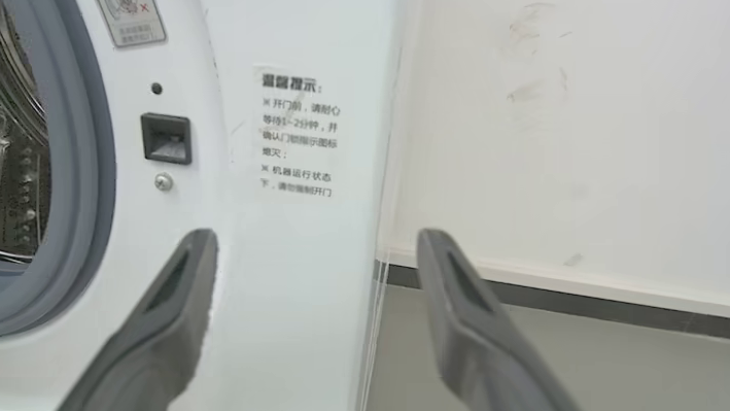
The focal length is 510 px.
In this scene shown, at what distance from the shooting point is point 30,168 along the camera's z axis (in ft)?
1.995

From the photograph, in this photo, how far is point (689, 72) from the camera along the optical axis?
2.381 ft

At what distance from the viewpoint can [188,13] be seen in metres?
0.194

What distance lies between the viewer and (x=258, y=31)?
0.176 m

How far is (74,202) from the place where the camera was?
0.242m

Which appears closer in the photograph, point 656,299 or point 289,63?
point 289,63

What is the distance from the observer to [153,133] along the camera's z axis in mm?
221

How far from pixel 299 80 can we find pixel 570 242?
2.531ft

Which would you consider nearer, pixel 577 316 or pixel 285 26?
pixel 285 26

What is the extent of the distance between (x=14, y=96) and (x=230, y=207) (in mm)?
620

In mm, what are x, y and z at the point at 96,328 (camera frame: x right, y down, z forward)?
(-163, 74, 289)

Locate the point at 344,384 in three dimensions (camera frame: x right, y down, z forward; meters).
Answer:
(-0.011, 0.089, 0.249)

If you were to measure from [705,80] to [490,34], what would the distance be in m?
0.292

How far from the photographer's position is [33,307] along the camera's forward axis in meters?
0.284

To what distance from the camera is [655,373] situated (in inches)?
32.00

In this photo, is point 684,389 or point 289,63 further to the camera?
point 684,389

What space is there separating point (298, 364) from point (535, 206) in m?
0.675

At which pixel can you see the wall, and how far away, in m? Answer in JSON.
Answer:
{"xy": [631, 57], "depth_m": 0.729}
